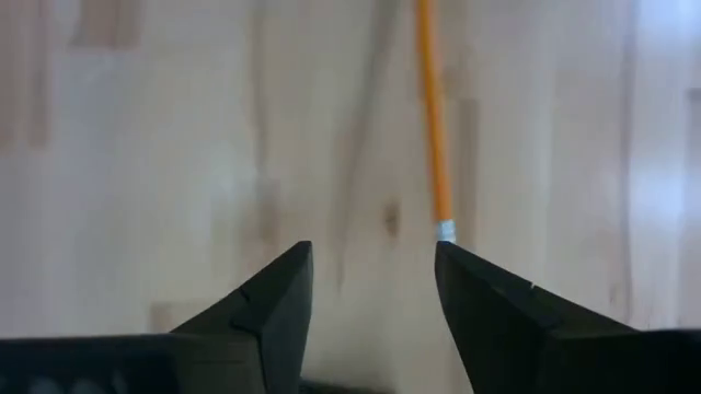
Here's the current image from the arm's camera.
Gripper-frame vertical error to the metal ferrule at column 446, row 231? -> Down: 3.3cm.
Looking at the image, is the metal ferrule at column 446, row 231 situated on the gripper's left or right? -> Right.
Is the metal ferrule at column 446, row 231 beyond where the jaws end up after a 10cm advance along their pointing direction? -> No.
